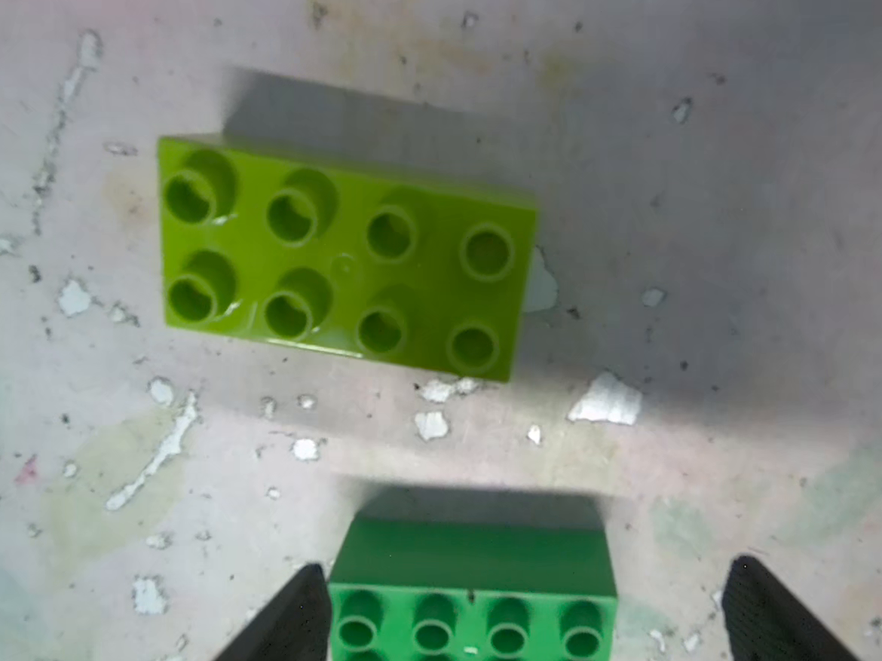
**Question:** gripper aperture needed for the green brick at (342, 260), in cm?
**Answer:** 3.2 cm.

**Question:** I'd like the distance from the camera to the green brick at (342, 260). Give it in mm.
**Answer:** 91 mm.

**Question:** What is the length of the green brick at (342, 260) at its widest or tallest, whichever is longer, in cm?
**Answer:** 6.4 cm.

